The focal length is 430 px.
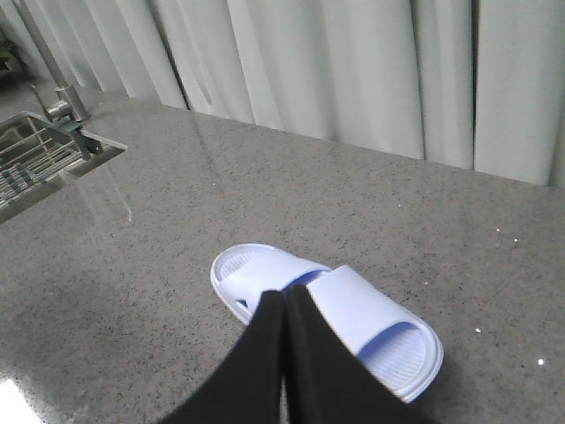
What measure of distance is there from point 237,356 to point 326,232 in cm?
50.3

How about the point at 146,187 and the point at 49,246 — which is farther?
the point at 146,187

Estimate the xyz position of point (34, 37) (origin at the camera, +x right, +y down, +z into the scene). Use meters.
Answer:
(-0.592, -0.390, 1.028)

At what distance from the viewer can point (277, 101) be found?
0.799m

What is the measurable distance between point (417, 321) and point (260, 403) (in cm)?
31.1

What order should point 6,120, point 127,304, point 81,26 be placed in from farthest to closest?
point 6,120, point 81,26, point 127,304

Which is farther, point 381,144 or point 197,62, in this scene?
point 197,62

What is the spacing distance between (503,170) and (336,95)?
279 mm

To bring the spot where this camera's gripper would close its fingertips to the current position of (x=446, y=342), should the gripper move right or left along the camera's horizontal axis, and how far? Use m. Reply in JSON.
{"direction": "right", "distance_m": 0.152}

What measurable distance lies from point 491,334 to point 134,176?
0.654 metres

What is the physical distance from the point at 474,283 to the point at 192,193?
45.8 cm

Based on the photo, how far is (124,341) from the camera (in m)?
0.499

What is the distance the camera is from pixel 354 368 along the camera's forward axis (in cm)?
7.5

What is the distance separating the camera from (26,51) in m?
1.470

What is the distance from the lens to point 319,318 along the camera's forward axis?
3.70 inches

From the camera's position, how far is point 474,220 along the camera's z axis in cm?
54.0

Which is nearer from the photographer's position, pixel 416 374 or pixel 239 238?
pixel 416 374

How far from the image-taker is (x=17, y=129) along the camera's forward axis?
3.993 feet

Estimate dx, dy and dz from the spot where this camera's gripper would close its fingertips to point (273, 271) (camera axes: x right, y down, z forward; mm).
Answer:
(-14, 41, 343)

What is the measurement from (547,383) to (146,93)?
3.432 feet

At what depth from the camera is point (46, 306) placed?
0.574 m

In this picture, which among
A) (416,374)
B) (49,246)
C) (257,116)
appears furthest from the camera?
(257,116)

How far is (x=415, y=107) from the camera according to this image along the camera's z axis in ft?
2.054

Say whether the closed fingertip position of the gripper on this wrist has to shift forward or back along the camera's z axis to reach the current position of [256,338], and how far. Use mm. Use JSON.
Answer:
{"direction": "back", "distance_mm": 31}

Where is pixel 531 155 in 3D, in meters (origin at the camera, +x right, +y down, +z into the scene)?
(0.313, -0.060, 0.555)

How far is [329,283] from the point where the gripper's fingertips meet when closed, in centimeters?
26.2

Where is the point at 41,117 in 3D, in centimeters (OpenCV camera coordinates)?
(-65.3, -22.6, 116.3)
